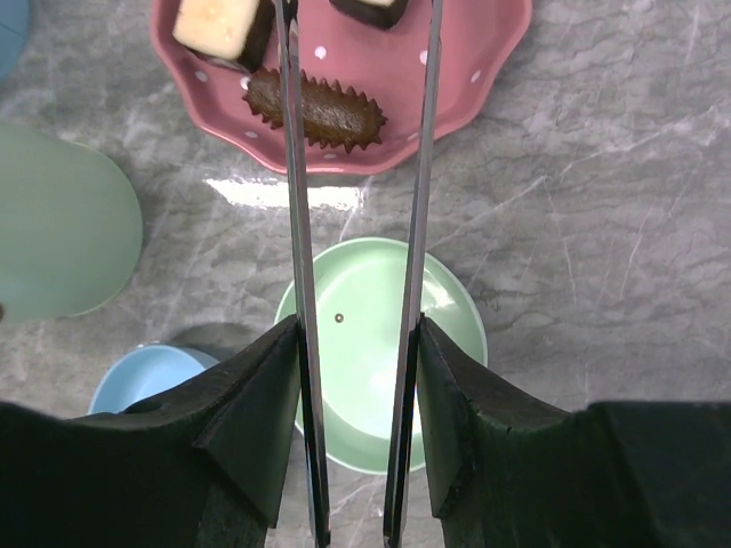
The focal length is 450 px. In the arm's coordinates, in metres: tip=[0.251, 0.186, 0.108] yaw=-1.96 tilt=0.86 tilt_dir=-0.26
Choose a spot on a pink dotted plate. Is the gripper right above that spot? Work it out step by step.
Pink dotted plate: pixel (377, 62)
Going straight down, the gripper lands at: (391, 301)
Error right in the image ≈ -0.008 m
Error up in the image ≈ 0.127 m
Image right, in the arm's axes = (cos(yaw), sin(yaw)) = (cos(-1.96), sin(-1.96)) = (-0.379, -0.925)
Image up, in the arm's axes = (-sin(yaw), cos(yaw)) = (0.925, -0.379)
Move = error right × image right + error up × image up = -0.008 × (-0.379, -0.925) + 0.127 × (0.925, -0.379) = (0.121, -0.041) m
New position = tip + move = (0.251, 0.186) + (0.121, -0.041) = (0.372, 0.145) m
Length of the move = √(0.121² + (-0.041)²) = 0.128 m
Lined up (within 0.02 m)? 0.128 ≥ 0.02, so no
